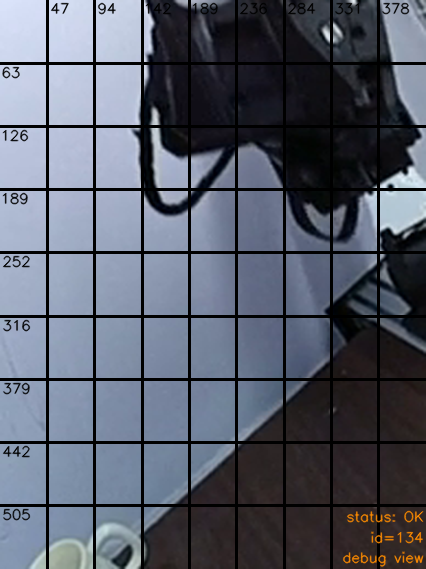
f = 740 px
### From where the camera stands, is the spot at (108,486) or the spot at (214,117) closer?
The spot at (214,117).

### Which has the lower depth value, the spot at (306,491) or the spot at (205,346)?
The spot at (306,491).

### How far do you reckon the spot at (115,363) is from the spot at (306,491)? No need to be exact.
Approximately 25 cm.

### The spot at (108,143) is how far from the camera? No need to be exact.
Approximately 73 cm.

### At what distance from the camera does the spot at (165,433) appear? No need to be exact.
Approximately 83 cm.

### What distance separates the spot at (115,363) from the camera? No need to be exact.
Approximately 79 cm.

